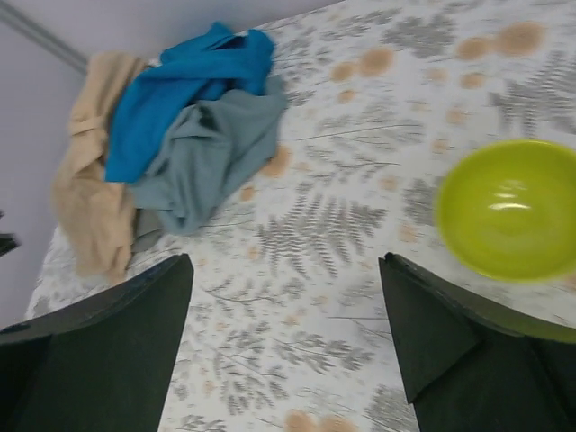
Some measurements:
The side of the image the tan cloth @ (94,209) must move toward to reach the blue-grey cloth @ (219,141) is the right.
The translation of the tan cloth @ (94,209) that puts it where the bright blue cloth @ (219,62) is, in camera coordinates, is 178 mm to the right, 180 mm up and 44 mm back.
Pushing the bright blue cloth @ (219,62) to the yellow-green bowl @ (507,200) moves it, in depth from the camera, closer
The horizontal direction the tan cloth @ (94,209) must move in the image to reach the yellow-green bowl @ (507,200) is right.
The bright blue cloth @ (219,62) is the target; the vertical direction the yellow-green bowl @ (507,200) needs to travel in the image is up.
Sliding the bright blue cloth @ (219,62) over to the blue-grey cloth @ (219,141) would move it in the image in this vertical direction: down.
